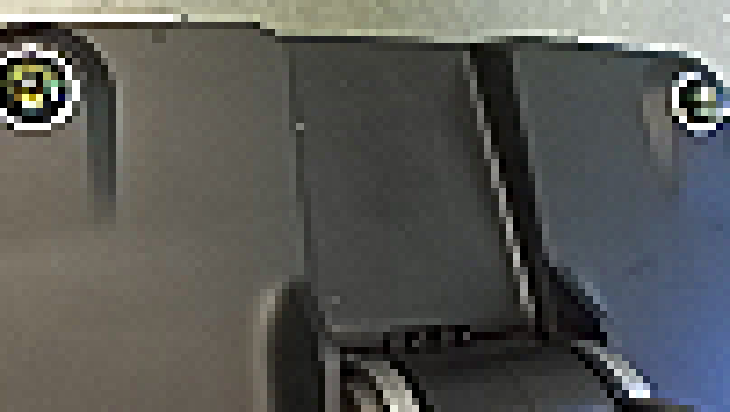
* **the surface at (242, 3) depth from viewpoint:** 758 mm
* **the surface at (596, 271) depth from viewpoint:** 539 mm
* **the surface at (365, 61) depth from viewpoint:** 558 mm
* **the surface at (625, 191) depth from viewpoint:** 567 mm
